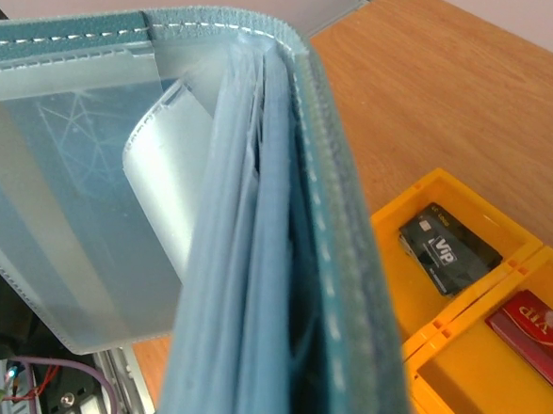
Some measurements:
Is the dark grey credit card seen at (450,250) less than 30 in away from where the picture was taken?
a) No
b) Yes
b
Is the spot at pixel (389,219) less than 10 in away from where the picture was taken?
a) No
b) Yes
a
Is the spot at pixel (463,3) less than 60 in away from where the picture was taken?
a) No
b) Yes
b
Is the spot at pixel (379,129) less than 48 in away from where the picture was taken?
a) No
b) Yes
b
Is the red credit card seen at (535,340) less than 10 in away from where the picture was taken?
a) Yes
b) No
b
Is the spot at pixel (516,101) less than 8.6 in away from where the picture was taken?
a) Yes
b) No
b
